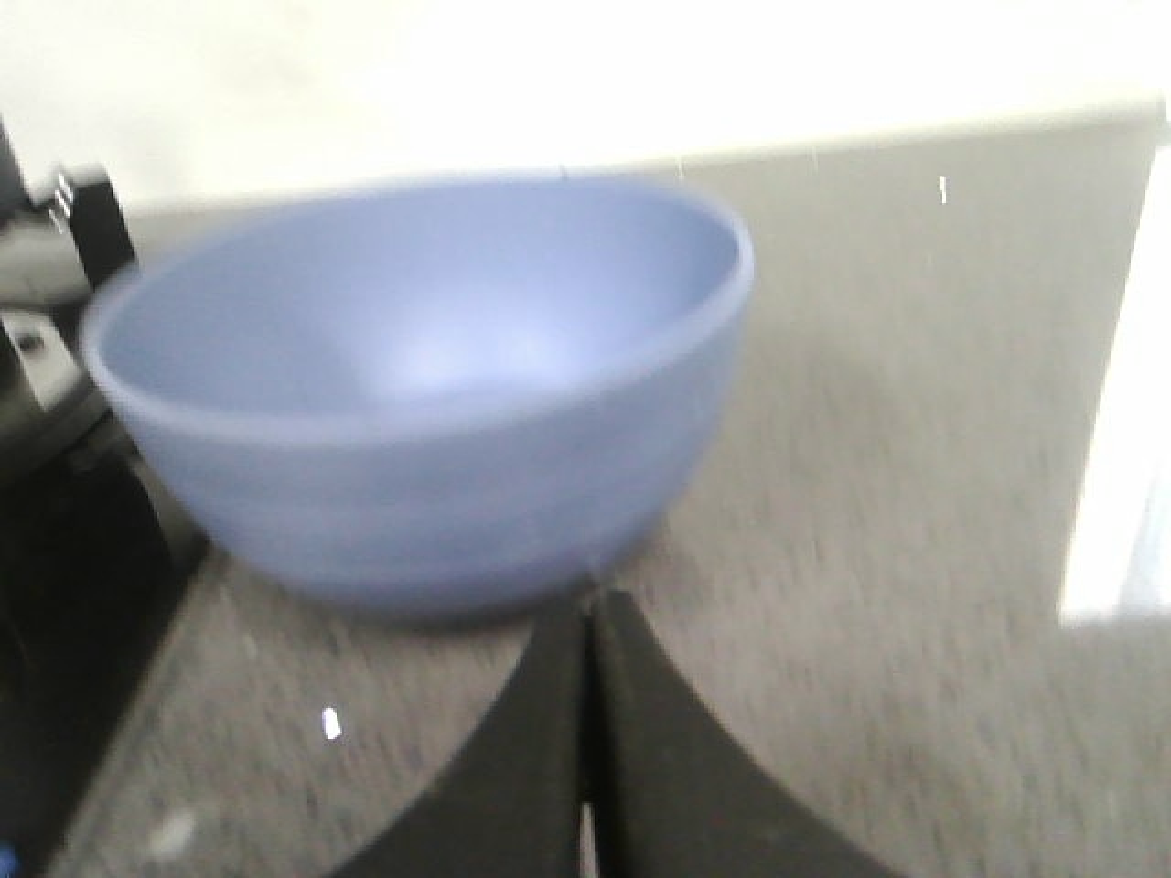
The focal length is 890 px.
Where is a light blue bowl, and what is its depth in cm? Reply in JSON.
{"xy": [429, 397], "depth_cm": 27.4}
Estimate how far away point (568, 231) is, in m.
0.268
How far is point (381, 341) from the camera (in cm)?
27.0
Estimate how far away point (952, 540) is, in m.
0.226
